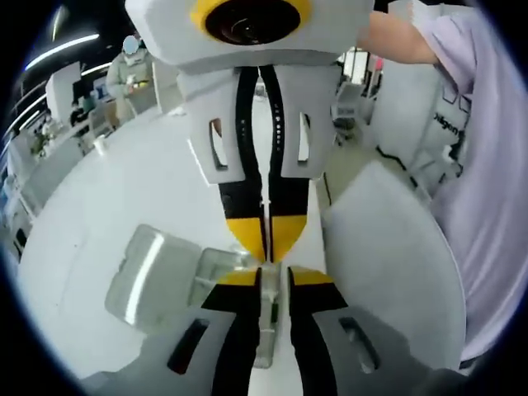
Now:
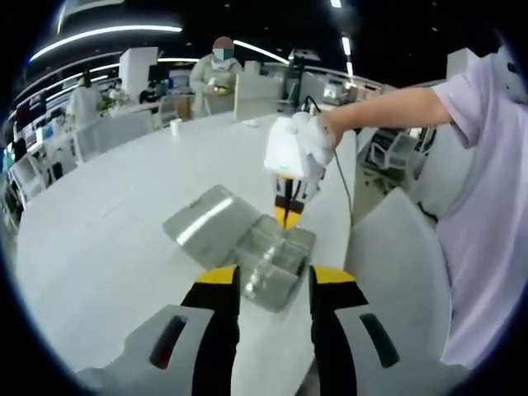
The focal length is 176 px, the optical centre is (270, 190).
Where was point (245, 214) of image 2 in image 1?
[184, 254]
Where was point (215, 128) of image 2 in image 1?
[142, 130]
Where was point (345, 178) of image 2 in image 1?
hidden
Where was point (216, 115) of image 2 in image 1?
[142, 113]
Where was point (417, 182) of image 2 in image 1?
[370, 127]
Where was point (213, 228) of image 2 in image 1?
[154, 290]
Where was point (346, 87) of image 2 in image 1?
hidden
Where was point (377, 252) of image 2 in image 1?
[362, 251]
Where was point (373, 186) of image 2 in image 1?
hidden
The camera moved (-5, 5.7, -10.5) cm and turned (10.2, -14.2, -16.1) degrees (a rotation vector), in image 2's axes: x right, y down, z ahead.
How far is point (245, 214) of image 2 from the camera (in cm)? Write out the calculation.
Match in image 1: (184, 254)
Lens distortion: too large to triangulate
Depth by eye ≈ 34.3 cm
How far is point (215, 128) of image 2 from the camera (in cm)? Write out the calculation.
Match in image 1: (142, 130)
Lens distortion: too large to triangulate
Depth by eye ≈ 103.5 cm
